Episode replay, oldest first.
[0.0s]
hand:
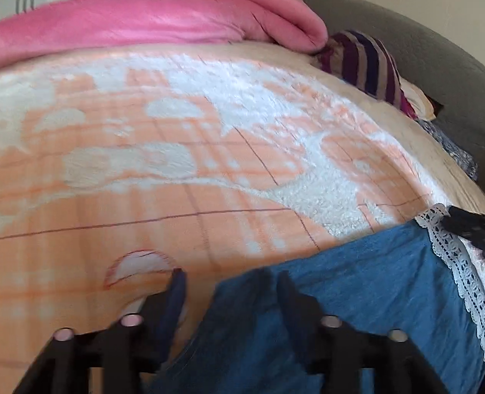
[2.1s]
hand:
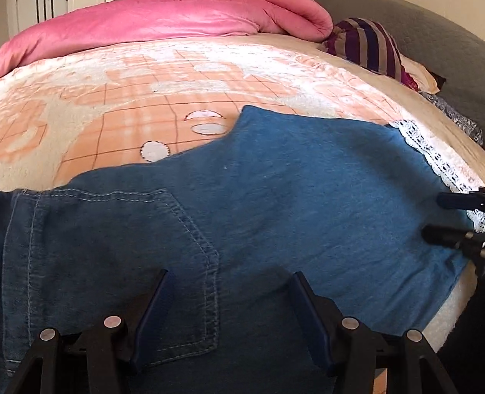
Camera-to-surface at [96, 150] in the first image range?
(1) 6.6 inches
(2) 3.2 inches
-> 1
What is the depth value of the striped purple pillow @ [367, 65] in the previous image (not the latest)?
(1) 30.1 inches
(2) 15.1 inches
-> 1
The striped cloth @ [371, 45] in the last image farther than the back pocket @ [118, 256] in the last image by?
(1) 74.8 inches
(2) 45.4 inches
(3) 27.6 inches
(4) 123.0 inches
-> 3
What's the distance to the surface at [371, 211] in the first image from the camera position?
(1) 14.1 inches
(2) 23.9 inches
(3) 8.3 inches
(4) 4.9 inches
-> 3
